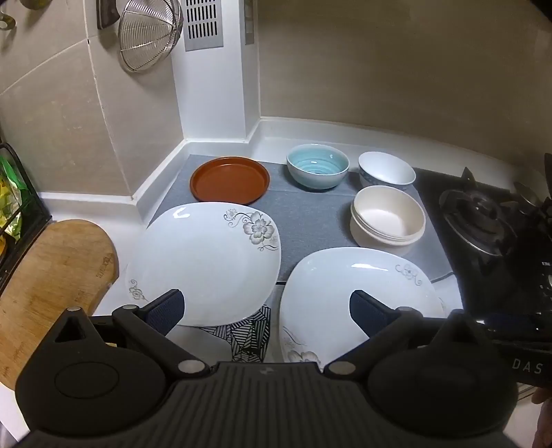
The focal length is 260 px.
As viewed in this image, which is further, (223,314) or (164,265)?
(164,265)

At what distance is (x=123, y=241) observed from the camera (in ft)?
1.298

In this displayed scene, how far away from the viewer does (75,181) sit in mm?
386

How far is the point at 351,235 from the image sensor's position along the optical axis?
0.402 metres

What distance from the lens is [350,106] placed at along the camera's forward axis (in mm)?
580

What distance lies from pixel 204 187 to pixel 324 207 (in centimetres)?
22.5

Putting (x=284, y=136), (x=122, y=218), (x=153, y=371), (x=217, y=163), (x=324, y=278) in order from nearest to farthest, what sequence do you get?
(x=153, y=371), (x=324, y=278), (x=122, y=218), (x=217, y=163), (x=284, y=136)

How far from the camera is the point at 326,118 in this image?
0.615m

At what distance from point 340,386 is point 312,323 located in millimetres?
243

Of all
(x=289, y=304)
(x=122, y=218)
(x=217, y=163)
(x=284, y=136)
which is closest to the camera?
(x=289, y=304)

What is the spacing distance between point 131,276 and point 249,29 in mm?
518

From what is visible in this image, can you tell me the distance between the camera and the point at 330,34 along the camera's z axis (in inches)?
18.02

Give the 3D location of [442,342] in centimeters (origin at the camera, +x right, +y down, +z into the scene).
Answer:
(5.4, 3.5, 6.2)

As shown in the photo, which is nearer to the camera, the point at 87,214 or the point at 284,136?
the point at 87,214

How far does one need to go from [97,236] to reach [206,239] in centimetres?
20.7

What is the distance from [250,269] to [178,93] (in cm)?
40.6

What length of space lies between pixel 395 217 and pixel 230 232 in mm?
288

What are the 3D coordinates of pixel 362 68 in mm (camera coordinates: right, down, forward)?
(223, -394, 503)

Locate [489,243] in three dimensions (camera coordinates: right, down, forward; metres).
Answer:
(0.436, 0.024, 0.373)

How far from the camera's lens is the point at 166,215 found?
0.388 metres

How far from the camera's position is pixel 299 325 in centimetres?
27.5

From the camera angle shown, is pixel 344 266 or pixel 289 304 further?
pixel 344 266

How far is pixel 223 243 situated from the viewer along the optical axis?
1.246 feet
